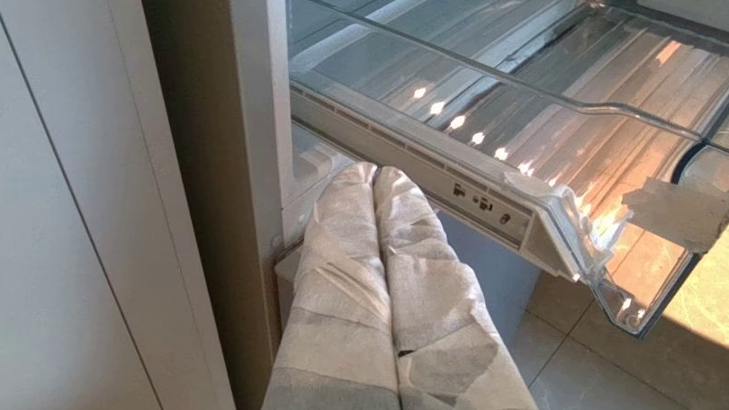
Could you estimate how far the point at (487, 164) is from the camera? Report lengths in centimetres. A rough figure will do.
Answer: Estimated at 37 centimetres.
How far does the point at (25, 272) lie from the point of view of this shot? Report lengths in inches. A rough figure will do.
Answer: The camera is 12 inches from the point at (25, 272).
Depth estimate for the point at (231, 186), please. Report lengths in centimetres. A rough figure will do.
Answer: About 39 centimetres.
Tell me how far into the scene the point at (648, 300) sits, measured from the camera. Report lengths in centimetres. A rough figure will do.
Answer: It's roughly 35 centimetres from the lens.
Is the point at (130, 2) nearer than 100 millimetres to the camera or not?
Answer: No
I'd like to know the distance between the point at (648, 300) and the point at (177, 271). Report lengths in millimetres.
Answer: It comes to 298 millimetres.
